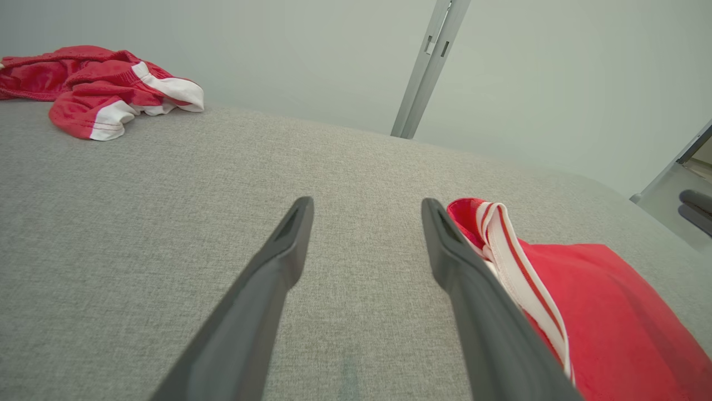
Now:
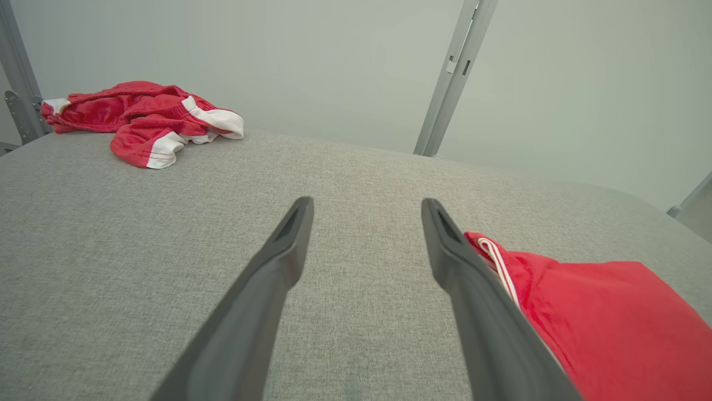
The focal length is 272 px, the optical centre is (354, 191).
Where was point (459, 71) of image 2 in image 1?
[437, 52]
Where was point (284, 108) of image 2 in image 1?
[255, 84]
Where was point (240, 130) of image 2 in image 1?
[200, 102]
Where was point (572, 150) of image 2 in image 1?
[544, 137]
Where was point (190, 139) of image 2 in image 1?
[142, 110]
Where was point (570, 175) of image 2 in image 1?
[540, 162]
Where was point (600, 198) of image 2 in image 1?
[568, 183]
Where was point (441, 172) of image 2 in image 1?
[415, 153]
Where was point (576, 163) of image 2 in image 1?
[547, 150]
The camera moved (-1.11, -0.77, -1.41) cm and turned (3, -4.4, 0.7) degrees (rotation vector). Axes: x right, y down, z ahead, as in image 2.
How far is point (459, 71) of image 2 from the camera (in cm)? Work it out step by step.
In image 1: (437, 52)
Lens distortion: small
With the camera's turn undone = (437, 52) rotated by (-3, 4.4, -0.7) degrees = (456, 65)
Disparity in y = 65 − 71 = -6 px, too small to triangulate
Depth ≈ 66.5 cm
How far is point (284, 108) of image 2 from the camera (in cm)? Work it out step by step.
In image 1: (255, 84)
Lens distortion: small
With the camera's turn undone = (255, 84) rotated by (-3, 4.4, -0.7) degrees = (278, 104)
Disparity in x = 278 − 284 = -6 px, too small to triangulate
Depth ≈ 68.4 cm
